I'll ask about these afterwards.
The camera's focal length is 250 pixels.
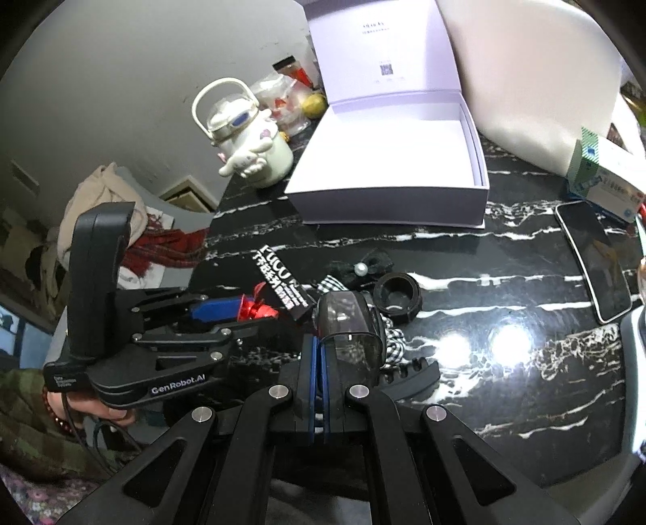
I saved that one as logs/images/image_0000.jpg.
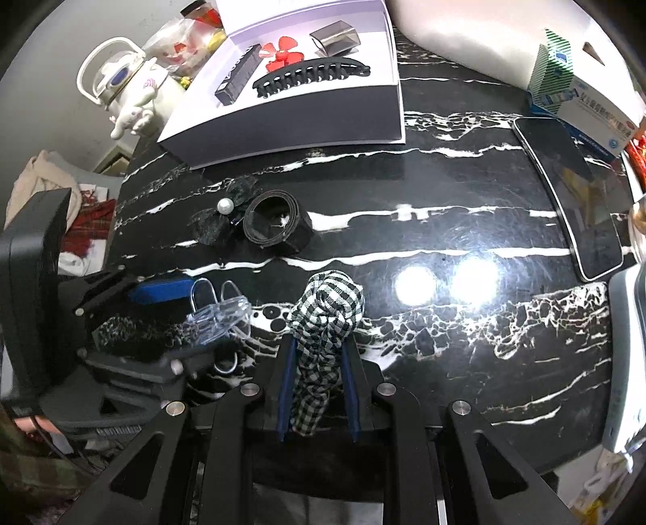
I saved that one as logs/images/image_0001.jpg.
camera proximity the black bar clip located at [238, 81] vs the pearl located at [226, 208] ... pearl
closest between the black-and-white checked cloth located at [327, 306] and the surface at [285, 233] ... black-and-white checked cloth located at [327, 306]
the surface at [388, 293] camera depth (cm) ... 15.0
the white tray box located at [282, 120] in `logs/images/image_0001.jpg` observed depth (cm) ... 16.1
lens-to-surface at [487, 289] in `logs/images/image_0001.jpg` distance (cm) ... 13.0
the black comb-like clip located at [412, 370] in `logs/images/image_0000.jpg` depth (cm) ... 18.1
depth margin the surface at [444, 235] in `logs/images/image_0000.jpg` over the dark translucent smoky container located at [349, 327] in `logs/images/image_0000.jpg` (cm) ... 11.9
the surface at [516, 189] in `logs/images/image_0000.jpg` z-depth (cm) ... 21.8
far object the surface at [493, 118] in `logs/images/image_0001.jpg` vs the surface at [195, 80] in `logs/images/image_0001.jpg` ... surface at [195, 80] in `logs/images/image_0001.jpg`
